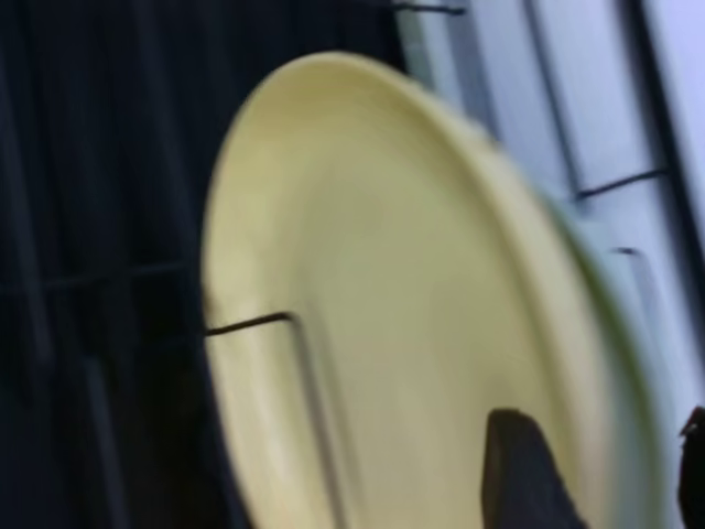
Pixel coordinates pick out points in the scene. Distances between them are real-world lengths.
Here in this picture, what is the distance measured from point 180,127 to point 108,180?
0.141ft

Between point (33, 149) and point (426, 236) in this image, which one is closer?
point (426, 236)

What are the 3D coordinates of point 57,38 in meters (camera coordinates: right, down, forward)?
(-0.120, -0.105, 0.287)

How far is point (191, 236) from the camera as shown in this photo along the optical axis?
0.987 ft

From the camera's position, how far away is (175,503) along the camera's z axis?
0.278m

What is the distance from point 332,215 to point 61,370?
0.123 meters

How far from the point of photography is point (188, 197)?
304 mm

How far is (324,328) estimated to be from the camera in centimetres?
25.5

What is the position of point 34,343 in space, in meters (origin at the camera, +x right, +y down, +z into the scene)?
(-0.117, 0.023, 0.259)

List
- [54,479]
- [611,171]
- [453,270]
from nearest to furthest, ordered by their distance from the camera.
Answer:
[453,270]
[54,479]
[611,171]

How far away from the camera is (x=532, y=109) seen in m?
0.377

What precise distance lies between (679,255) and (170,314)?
0.771 ft

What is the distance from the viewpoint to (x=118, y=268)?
282mm

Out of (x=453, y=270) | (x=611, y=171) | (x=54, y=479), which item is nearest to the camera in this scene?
(x=453, y=270)

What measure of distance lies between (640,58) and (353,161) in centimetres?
18.4

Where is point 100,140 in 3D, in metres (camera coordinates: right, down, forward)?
(-0.103, -0.062, 0.289)

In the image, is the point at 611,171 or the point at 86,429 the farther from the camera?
the point at 611,171

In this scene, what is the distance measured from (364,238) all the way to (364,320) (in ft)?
0.097

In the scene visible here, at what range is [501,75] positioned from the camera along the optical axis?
39.2 cm

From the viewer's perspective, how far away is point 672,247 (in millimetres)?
319

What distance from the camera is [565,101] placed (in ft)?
1.178

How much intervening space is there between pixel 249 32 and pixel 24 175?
0.138 metres

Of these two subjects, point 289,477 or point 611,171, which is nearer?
point 289,477
